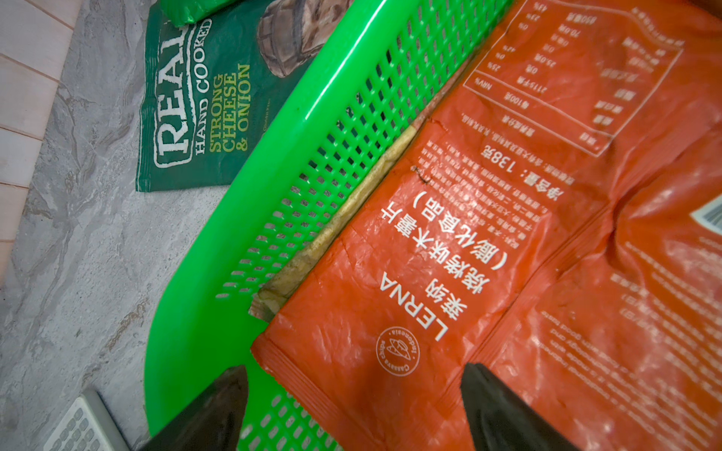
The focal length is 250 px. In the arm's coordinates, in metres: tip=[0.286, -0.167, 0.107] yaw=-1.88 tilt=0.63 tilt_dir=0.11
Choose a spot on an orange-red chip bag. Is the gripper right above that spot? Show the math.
Orange-red chip bag: at (587, 94)
Spot straight below the gripper: (380, 333)
Gap right in the image ~ 0.102 m
Gap up in the image ~ 0.111 m
Image right, in the arm's axes = (cos(yaw), sin(yaw)) = (cos(-1.88), sin(-1.88)) = (-0.304, -0.953)
Image up, in the arm's axes = (-sin(yaw), cos(yaw)) = (0.953, -0.304)
Move = gap right * image right + gap up * image up = 0.102 * (-0.304, -0.953) + 0.111 * (0.953, -0.304) = (0.075, -0.131) m
Goal = tip + move = (0.286, -0.167) + (0.075, -0.131) = (0.361, -0.298) m
Length of the move = sqrt(0.075**2 + (-0.131)**2) = 0.151 m
Lined up (within 0.02 m)? 0.151 >= 0.02, so no
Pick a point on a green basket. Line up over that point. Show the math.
Green basket: at (397, 47)
Spot straight below the gripper: (380, 333)
Gap right in the image ~ 0.017 m
Gap up in the image ~ 0.128 m
Image right, in the arm's axes = (cos(yaw), sin(yaw)) = (cos(-1.88), sin(-1.88)) = (-0.304, -0.953)
Image up, in the arm's axes = (-sin(yaw), cos(yaw)) = (0.953, -0.304)
Move = gap right * image right + gap up * image up = 0.017 * (-0.304, -0.953) + 0.128 * (0.953, -0.304) = (0.117, -0.055) m
Goal = tip + move = (0.286, -0.167) + (0.117, -0.055) = (0.403, -0.222) m
Length of the move = sqrt(0.117**2 + (-0.055)**2) = 0.129 m
Lined up before the move (within 0.02 m)? 0.129 >= 0.02, so no
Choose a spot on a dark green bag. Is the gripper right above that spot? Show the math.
Dark green bag: at (216, 96)
Spot straight below the gripper: (380, 333)
Gap right in the image ~ -0.150 m
Gap up in the image ~ 0.175 m
Image right, in the arm's axes = (cos(yaw), sin(yaw)) = (cos(-1.88), sin(-1.88)) = (-0.304, -0.953)
Image up, in the arm's axes = (-sin(yaw), cos(yaw)) = (0.953, -0.304)
Move = gap right * image right + gap up * image up = -0.150 * (-0.304, -0.953) + 0.175 * (0.953, -0.304) = (0.212, 0.090) m
Goal = tip + move = (0.286, -0.167) + (0.212, 0.090) = (0.498, -0.077) m
Length of the move = sqrt(0.212**2 + 0.090**2) = 0.230 m
Lined up (within 0.02 m)? 0.230 >= 0.02, so no
